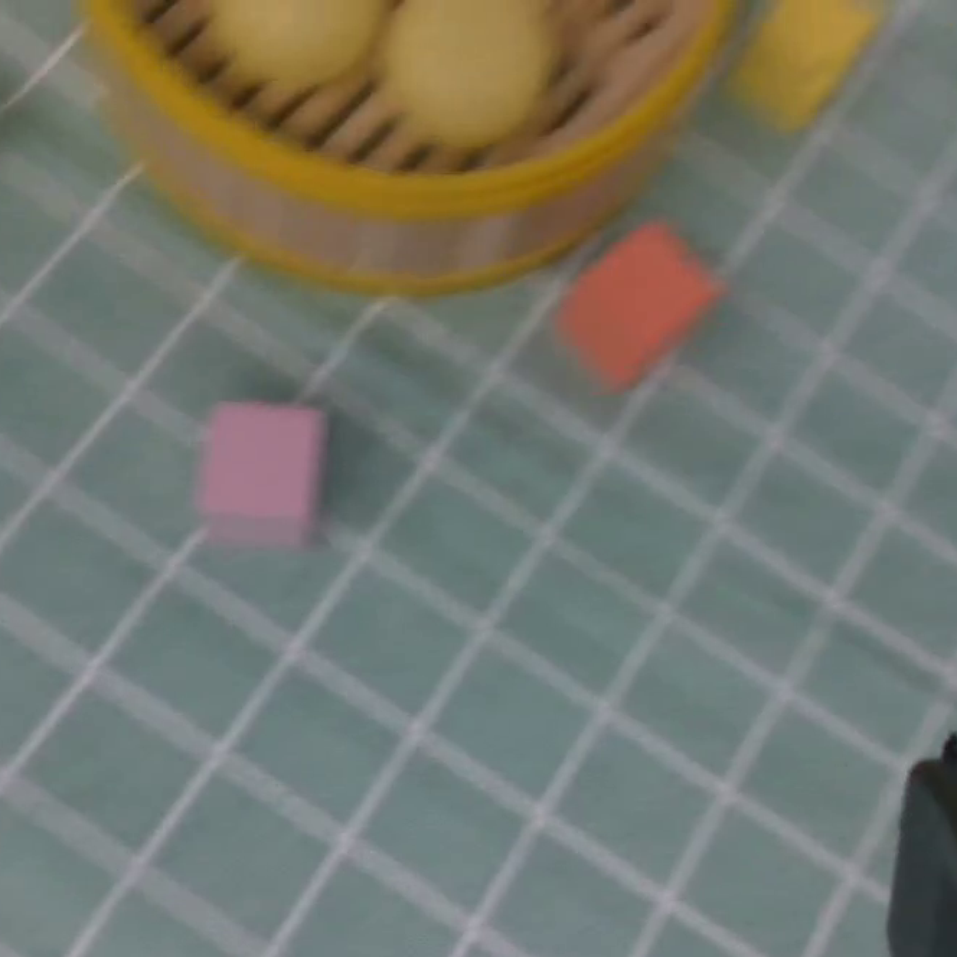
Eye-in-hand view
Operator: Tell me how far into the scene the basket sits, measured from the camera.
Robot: approx. 40.6 cm
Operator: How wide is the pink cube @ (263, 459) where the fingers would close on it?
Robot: approx. 3.8 cm
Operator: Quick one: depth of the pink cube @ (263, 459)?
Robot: approx. 41.5 cm
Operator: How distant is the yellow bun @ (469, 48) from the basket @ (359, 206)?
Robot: approx. 6.4 cm
